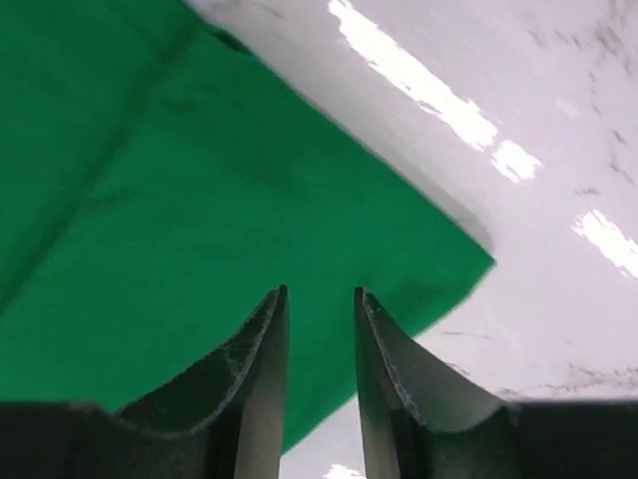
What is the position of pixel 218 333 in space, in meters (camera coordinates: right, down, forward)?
(-0.038, 0.035, 0.208)

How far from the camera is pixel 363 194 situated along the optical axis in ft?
0.62

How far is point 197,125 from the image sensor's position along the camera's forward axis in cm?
17.1

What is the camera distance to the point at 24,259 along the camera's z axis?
7.19 inches

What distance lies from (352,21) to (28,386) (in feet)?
0.58

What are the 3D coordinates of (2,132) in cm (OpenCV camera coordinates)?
(-9.7, -3.3, 16.7)

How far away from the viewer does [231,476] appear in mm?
70

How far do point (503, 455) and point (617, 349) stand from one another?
0.735ft

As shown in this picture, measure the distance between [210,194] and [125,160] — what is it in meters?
0.03

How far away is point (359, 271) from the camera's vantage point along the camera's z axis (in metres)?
0.20

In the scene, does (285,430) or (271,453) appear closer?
(271,453)

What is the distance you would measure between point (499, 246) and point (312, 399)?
0.320 ft

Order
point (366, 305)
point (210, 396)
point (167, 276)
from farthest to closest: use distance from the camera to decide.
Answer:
point (167, 276) → point (366, 305) → point (210, 396)

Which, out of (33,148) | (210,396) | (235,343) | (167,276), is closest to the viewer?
(210,396)

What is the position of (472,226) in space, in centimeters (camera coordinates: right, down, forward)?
(5.6, -0.5, 19.8)

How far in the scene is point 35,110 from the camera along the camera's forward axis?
0.543 ft

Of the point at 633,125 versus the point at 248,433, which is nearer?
the point at 248,433

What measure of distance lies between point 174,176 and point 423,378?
11.9 cm

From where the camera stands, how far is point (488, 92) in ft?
0.58

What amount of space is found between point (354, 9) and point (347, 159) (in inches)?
1.86

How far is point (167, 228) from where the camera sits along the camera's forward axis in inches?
7.27

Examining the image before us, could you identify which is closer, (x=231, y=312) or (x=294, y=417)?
(x=231, y=312)

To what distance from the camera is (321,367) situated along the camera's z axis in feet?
0.72
